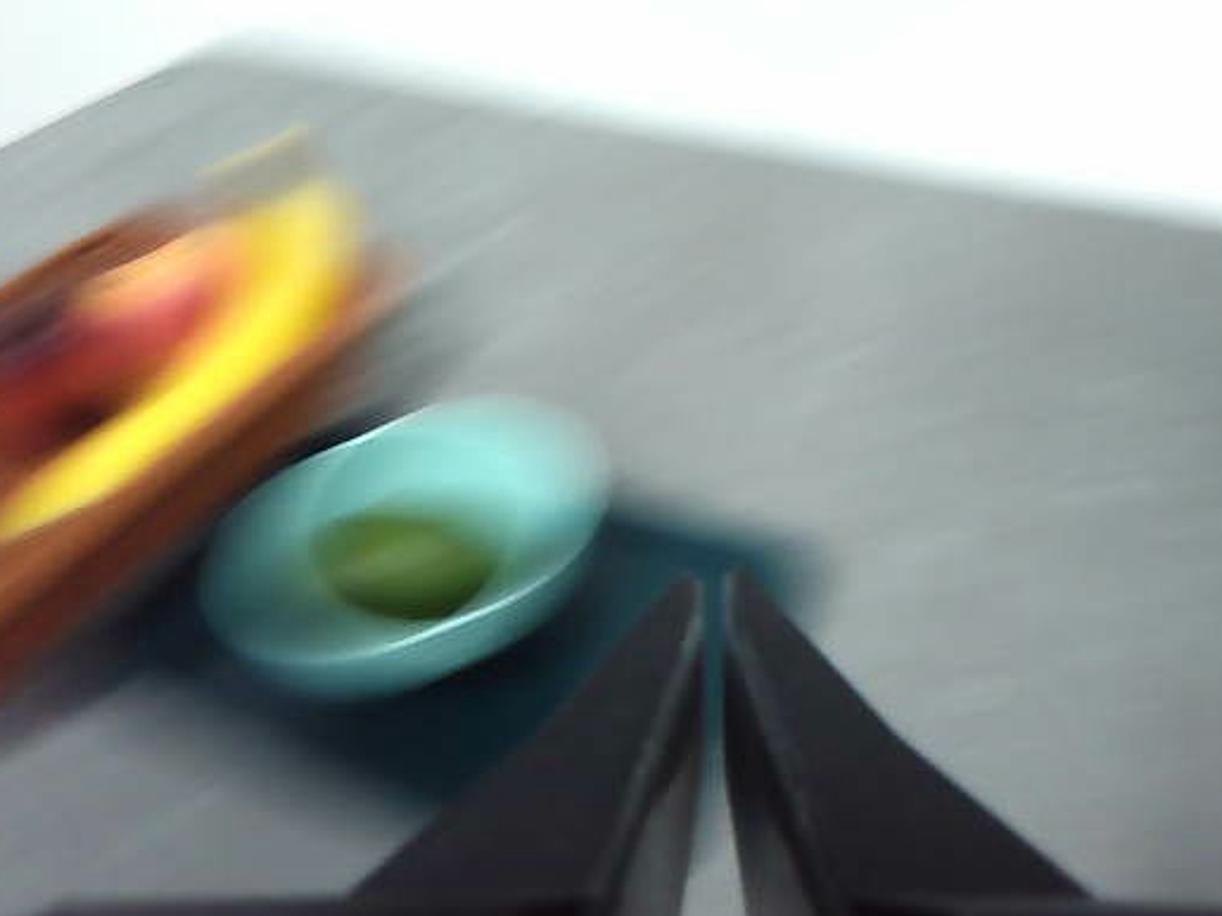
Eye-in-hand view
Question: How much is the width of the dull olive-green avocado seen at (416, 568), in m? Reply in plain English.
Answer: To grasp the dull olive-green avocado seen at (416, 568), the gripper must open about 0.070 m.

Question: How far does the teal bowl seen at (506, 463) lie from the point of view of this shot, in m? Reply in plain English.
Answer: From where the picture was taken, the teal bowl seen at (506, 463) is about 0.465 m away.

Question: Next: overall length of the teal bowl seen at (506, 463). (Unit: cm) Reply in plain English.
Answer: Measured along its longest side, the teal bowl seen at (506, 463) is about 18.0 cm.

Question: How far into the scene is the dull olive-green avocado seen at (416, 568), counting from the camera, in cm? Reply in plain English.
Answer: Along the camera's viewing axis, the dull olive-green avocado seen at (416, 568) is 43.7 cm out.

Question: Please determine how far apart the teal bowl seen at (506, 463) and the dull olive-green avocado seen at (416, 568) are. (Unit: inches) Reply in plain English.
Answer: The actual distance between the teal bowl seen at (506, 463) and the dull olive-green avocado seen at (416, 568) is close to 2.3 in.

